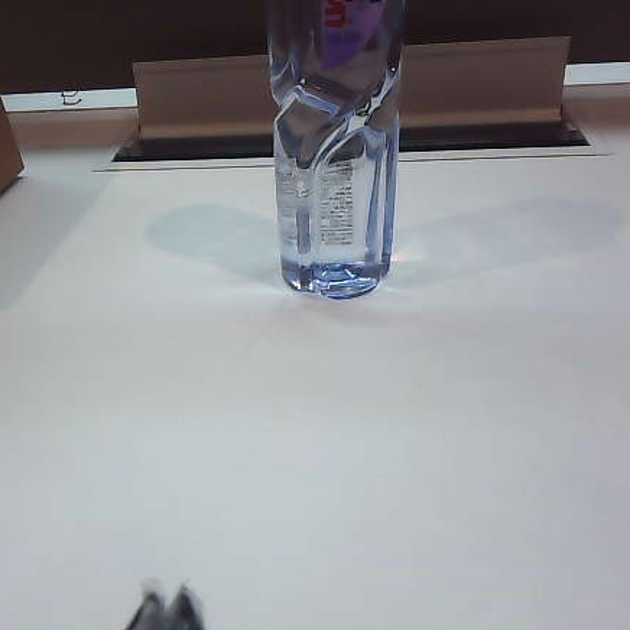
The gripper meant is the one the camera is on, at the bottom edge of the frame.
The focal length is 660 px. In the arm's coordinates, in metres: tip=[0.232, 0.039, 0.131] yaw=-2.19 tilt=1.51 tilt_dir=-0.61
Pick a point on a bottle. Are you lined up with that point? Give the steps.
Bottle: at (335, 145)
Going straight down, the gripper lands: below the image
Offset right in the image: about 0.050 m
Offset up in the image: about 0.253 m
Image right, in the arm's axes = (cos(yaw), sin(yaw)) = (cos(-2.19), sin(-2.19)) = (-0.580, -0.814)
Image up, in the arm's axes = (-sin(yaw), cos(yaw)) = (0.814, -0.580)
Move = offset right * image right + offset up * image up = 0.050 * (-0.580, -0.814) + 0.253 * (0.814, -0.580) = (0.177, -0.187) m
Goal = tip + move = (0.232, 0.039) + (0.177, -0.187) = (0.409, -0.148) m
Length of the move = sqrt(0.177^2 + (-0.187)^2) = 0.257 m
Lined up (within 0.02 m)? 0.257 >= 0.02, so no
